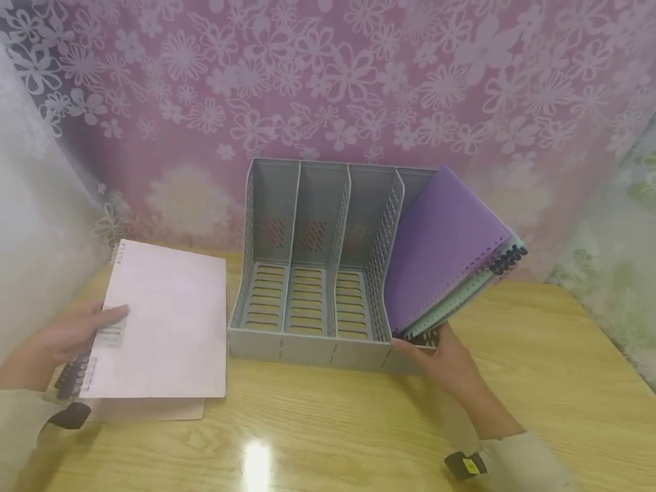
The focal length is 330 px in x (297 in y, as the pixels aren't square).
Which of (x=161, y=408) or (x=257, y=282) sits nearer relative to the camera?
(x=161, y=408)

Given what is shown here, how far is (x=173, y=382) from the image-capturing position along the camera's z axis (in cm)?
41.3

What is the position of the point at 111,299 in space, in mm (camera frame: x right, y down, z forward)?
(-309, 86, 432)

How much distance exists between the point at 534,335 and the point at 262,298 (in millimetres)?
502

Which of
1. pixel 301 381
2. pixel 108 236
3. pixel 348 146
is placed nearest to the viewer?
pixel 301 381

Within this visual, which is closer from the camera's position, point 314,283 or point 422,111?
point 422,111

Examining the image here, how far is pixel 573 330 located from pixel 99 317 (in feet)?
2.66

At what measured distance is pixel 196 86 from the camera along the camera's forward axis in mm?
488

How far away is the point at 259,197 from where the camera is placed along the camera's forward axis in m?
0.61

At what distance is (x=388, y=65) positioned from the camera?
48.8 cm

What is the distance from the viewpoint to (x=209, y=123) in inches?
20.84

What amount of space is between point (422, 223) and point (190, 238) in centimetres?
49.3

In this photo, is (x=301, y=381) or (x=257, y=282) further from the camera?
(x=257, y=282)

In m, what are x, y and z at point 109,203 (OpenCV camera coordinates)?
(-0.451, -0.098, 0.624)

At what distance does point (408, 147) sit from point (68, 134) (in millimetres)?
569

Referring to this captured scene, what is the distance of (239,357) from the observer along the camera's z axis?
0.52 metres

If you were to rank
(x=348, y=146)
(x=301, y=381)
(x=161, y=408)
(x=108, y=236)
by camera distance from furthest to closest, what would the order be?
1. (x=108, y=236)
2. (x=348, y=146)
3. (x=301, y=381)
4. (x=161, y=408)

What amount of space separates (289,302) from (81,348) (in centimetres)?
35.0

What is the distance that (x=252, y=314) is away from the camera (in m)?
0.59

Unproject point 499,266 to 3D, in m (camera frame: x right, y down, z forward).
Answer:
(0.199, 0.027, 0.422)

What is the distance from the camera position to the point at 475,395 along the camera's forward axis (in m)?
0.40

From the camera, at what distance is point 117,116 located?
52.2cm

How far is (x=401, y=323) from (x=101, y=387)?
0.42 meters
